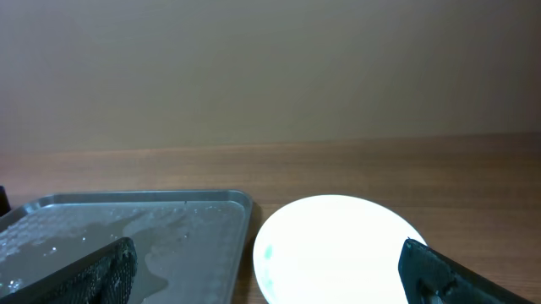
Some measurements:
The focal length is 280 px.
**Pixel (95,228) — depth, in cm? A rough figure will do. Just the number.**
41

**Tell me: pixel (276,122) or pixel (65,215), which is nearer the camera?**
pixel (65,215)

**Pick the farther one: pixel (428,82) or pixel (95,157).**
pixel (95,157)

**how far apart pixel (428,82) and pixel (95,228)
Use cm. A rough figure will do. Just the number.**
64

